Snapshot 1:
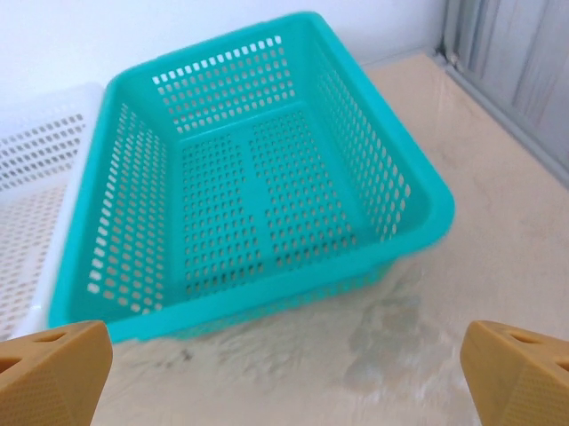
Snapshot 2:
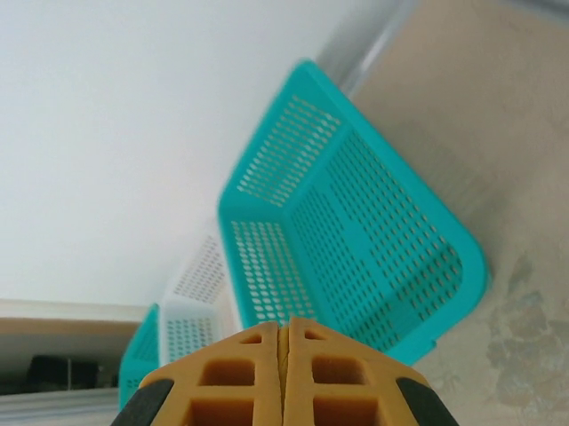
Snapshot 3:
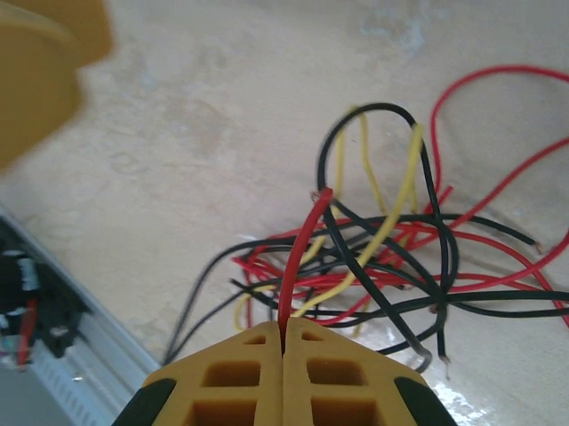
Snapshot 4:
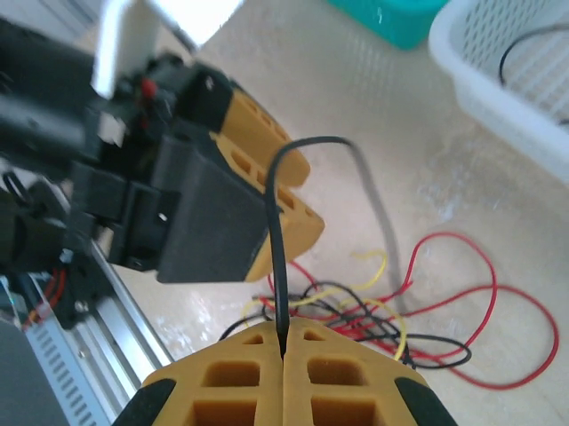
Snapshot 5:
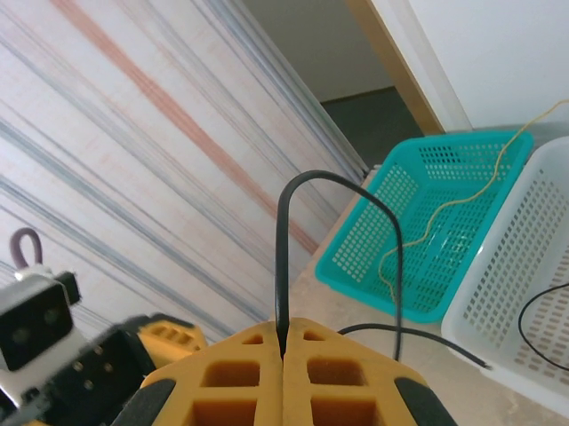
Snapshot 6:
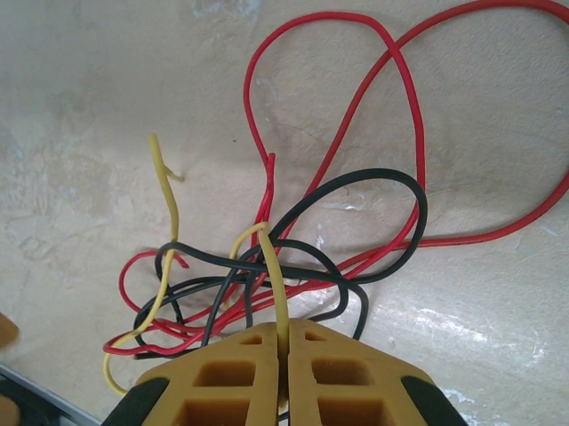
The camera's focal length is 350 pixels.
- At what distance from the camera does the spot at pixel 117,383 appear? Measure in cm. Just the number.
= 26.7
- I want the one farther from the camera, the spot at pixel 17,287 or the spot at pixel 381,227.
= spot at pixel 17,287
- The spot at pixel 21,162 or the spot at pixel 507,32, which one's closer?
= spot at pixel 507,32
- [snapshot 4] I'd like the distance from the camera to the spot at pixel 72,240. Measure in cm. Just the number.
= 13.1
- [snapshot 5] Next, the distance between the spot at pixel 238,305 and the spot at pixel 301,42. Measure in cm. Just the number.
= 281.9
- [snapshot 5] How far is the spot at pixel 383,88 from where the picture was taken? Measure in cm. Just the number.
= 294.9
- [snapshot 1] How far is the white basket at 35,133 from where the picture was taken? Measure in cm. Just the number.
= 44.8
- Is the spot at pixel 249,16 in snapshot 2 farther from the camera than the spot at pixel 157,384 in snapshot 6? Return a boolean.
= true
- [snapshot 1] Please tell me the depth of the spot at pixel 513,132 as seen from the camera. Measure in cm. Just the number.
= 39.6
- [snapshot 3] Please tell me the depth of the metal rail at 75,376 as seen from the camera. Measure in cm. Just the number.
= 35.7
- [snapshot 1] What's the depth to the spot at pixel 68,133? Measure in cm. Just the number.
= 45.3
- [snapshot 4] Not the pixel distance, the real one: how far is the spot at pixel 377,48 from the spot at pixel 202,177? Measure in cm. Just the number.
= 35.5
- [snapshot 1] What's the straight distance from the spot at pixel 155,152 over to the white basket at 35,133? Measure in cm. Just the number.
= 16.6
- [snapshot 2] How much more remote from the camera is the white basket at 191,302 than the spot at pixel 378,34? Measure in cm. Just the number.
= 15.6
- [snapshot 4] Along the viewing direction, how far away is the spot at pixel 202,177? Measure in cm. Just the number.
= 11.6
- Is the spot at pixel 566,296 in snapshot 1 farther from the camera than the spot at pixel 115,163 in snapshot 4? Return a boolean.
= true
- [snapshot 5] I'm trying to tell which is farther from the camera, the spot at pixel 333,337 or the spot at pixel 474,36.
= spot at pixel 474,36
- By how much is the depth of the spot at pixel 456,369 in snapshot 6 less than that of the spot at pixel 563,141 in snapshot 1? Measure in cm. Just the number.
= 22.9
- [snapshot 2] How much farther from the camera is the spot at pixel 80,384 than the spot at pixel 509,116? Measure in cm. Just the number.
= 304.0
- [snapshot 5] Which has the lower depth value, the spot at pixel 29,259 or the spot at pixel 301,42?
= spot at pixel 29,259
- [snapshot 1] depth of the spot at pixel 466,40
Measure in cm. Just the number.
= 49.3
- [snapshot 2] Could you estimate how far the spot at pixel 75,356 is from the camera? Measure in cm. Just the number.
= 335.5
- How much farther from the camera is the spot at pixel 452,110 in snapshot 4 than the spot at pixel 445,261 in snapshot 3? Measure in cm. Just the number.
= 17.3
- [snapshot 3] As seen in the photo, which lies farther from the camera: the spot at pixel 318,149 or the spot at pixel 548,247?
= spot at pixel 318,149
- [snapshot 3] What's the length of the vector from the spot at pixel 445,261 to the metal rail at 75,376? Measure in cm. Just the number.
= 37.5
